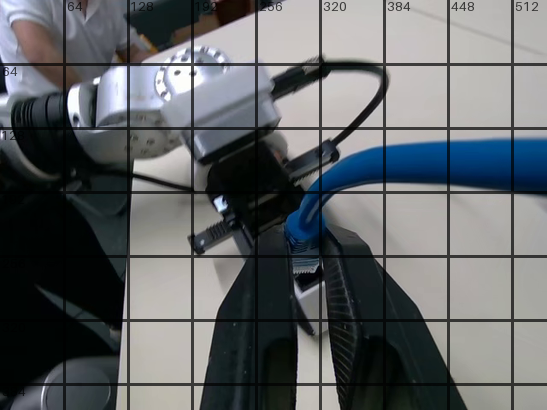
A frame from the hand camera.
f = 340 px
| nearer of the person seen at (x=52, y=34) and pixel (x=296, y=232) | pixel (x=296, y=232) |
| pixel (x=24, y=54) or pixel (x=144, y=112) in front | pixel (x=144, y=112) |
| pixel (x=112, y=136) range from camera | 224 mm |
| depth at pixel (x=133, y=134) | 227 mm |
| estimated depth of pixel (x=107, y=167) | 266 mm |
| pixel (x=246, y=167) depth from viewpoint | 190 mm |
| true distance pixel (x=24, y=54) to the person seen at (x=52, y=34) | 95 mm |
